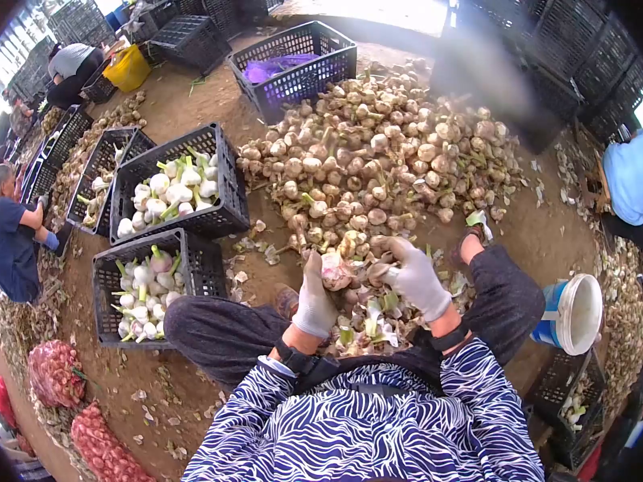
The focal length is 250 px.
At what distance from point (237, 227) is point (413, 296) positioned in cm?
59.4

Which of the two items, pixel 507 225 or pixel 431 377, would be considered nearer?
pixel 431 377

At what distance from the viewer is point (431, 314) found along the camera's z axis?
1.049ft

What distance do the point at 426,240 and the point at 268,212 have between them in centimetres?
53.1

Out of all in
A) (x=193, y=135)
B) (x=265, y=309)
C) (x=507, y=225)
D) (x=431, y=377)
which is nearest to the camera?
(x=431, y=377)

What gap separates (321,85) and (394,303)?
2.707 ft

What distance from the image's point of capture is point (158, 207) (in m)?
0.593

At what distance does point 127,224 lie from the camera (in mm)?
582

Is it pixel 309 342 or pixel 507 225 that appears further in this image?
pixel 507 225

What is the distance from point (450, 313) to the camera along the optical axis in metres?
0.313

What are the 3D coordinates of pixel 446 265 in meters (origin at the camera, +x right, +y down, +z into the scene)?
(0.414, 0.081, 0.736)

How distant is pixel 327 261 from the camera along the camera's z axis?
1.212 ft

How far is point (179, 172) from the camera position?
636 millimetres

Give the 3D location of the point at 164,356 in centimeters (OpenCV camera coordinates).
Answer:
(-55.5, 41.4, 67.1)

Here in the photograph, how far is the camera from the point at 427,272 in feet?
1.081

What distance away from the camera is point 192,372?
0.654 metres

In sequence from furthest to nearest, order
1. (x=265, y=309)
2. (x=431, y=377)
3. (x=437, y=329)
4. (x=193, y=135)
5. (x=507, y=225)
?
(x=507, y=225)
(x=193, y=135)
(x=265, y=309)
(x=431, y=377)
(x=437, y=329)

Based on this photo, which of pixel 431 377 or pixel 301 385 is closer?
pixel 301 385

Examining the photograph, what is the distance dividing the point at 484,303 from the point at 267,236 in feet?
2.098

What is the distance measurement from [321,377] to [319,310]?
0.379 feet

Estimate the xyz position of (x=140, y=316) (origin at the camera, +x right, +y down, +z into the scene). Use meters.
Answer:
(-0.505, 0.215, 0.527)

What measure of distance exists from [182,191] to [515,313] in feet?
2.707

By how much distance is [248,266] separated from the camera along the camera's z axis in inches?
29.89
